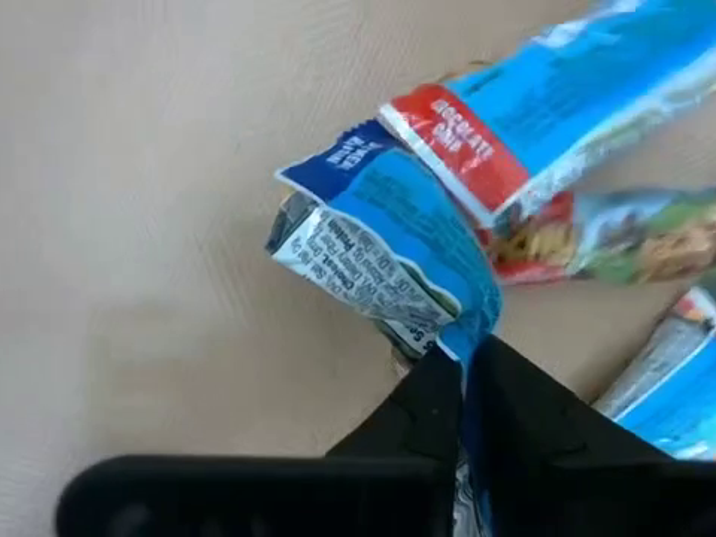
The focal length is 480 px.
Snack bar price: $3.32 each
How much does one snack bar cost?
$3.32
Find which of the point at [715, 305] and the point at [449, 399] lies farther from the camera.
The point at [715, 305]
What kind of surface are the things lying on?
They are lying on a plain, light tan surface.
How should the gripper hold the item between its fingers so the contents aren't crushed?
Gently, with a light squeeze
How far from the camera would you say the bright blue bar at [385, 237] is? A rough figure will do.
9 centimeters
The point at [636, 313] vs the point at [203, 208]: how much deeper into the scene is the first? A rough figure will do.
3 centimeters
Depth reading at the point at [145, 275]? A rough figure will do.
13 centimeters
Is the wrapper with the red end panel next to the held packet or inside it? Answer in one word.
Next
